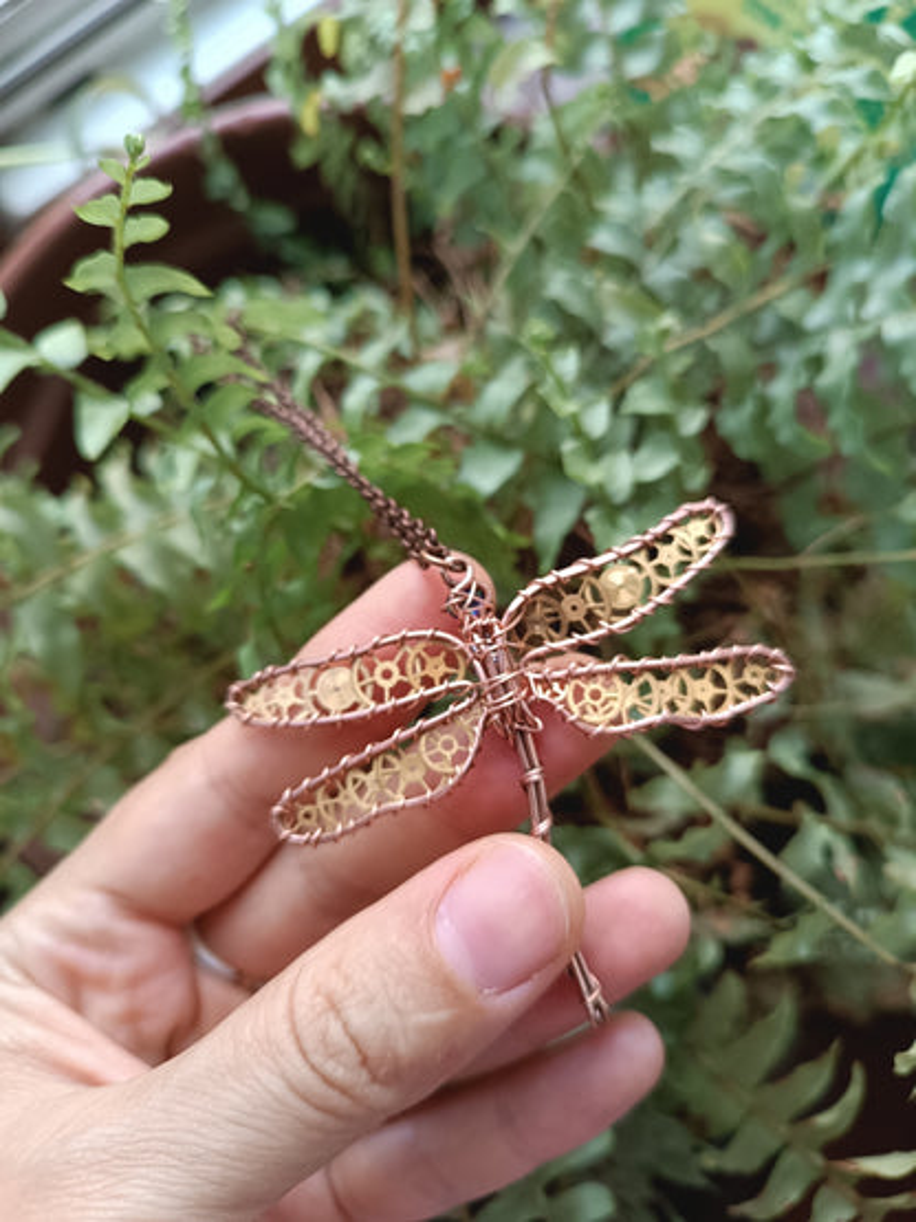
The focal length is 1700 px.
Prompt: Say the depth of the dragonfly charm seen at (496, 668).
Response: approx. 21.8 centimetres

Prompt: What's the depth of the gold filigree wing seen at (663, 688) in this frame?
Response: approx. 21.4 centimetres

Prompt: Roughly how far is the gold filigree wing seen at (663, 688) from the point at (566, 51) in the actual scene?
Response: approx. 10.9 centimetres

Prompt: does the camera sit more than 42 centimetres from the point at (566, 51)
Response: nope

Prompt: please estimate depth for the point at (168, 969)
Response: approx. 26.1 centimetres

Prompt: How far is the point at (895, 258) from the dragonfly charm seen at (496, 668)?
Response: approx. 7.8 centimetres

